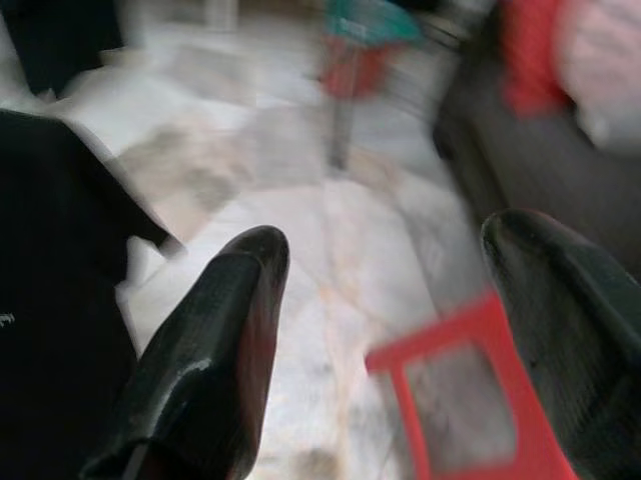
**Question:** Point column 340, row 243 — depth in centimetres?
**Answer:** 98.4cm

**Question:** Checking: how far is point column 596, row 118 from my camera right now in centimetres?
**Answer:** 78.1cm

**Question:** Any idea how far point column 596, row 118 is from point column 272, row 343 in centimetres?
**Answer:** 92.6cm

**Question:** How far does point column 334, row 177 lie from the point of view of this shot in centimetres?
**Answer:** 108.4cm

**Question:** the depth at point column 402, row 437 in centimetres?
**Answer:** 81.1cm

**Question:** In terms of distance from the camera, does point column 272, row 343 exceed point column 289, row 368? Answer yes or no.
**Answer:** no

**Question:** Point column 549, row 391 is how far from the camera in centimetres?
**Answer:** 7.3cm

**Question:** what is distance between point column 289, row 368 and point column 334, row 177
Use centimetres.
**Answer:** 51.1cm

